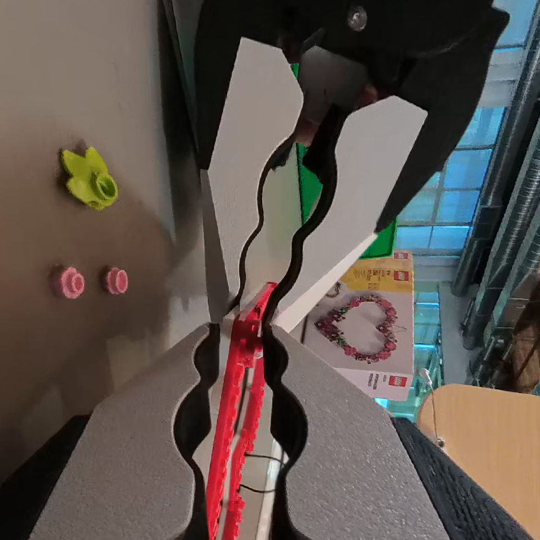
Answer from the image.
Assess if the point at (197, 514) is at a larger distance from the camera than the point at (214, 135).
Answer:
Nope
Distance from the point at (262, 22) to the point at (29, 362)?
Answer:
About 12.5 centimeters
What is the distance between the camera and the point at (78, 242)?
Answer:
About 11.9 centimeters
